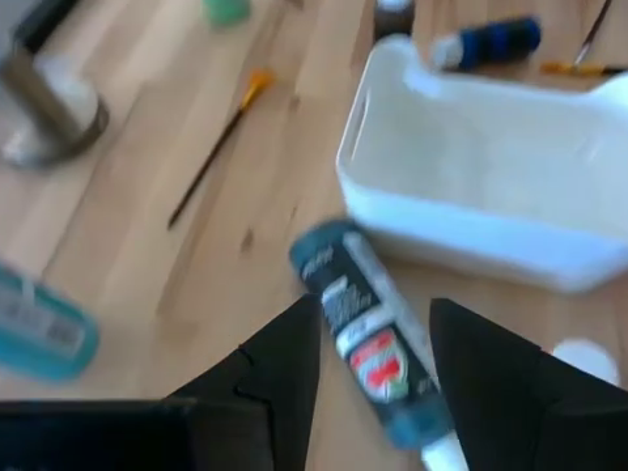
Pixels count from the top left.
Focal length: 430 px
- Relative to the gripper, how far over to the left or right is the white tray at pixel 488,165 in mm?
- 109 mm right.
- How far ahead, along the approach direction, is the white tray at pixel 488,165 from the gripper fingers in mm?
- Approx. 241 mm.
